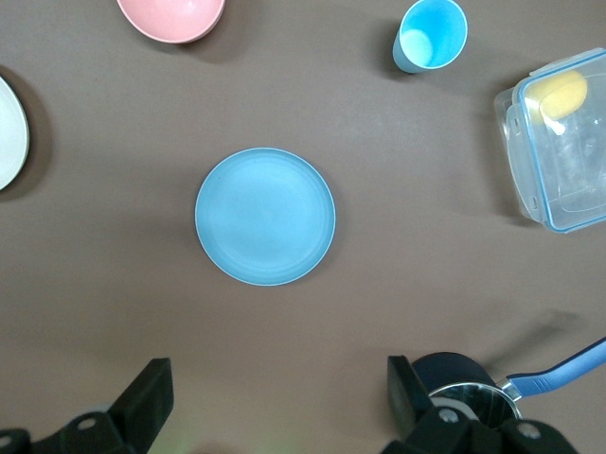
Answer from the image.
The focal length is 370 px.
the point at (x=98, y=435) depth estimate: 0.097 m.
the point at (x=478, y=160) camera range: 0.530 m.
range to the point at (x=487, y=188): 0.538 m.
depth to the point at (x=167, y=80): 0.506 m.
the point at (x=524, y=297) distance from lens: 0.573 m.
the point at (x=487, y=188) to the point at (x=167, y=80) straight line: 0.485 m.
